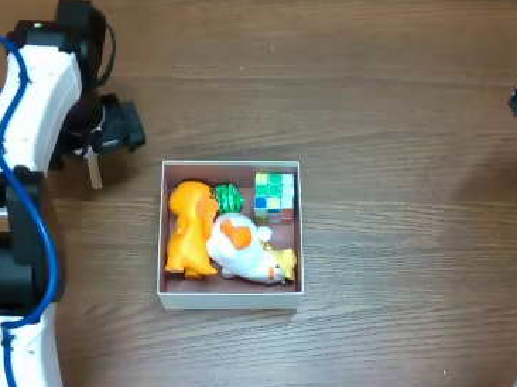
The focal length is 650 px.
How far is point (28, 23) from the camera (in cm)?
66.9
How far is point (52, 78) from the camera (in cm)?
61.6
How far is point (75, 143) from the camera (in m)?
0.822
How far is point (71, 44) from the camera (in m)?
0.646
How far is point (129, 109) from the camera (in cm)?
87.5
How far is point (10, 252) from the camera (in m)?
0.547
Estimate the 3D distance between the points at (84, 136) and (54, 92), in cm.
19.5
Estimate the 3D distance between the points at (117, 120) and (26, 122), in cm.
27.1
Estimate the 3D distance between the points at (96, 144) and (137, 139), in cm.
5.5
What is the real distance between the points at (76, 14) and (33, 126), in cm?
23.2
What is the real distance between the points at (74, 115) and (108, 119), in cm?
8.2
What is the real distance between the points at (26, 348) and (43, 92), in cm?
23.6
